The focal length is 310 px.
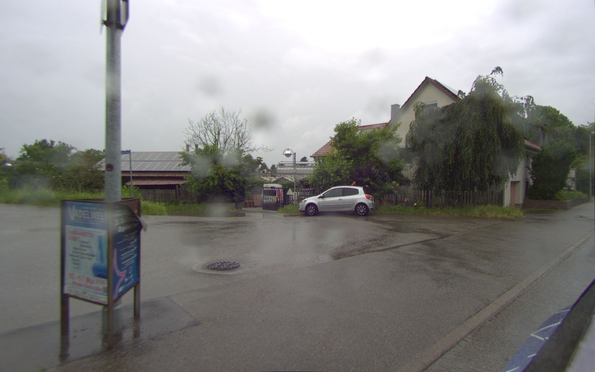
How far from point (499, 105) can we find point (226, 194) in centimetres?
1639

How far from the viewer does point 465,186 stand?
17.6m

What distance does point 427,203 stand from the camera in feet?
57.4

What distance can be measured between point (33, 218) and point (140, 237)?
17.1 ft

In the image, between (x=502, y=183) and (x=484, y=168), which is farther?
(x=502, y=183)

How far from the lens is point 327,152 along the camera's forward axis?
23844mm

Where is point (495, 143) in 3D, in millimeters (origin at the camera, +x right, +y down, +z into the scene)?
(9736, -1806, 14850)

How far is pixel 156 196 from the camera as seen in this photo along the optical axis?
2194cm

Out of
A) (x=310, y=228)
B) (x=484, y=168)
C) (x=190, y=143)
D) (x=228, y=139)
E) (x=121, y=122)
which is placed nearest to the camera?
(x=121, y=122)

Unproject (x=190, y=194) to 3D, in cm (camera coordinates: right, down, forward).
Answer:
(-710, 77, 2120)

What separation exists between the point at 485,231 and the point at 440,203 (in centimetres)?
769

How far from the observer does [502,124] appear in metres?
15.7

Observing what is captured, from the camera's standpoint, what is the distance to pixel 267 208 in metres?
20.7

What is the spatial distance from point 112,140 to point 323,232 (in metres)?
6.99

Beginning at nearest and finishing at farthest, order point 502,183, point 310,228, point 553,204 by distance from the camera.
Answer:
point 310,228
point 502,183
point 553,204

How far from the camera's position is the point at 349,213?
56.2ft

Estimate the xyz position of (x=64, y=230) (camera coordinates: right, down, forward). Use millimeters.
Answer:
(-2154, 434, 2900)

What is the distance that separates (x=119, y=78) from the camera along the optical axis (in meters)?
2.97

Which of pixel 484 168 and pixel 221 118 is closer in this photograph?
pixel 484 168

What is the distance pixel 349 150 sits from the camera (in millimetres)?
20293

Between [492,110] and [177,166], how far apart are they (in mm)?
21639

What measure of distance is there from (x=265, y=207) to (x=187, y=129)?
44.0ft
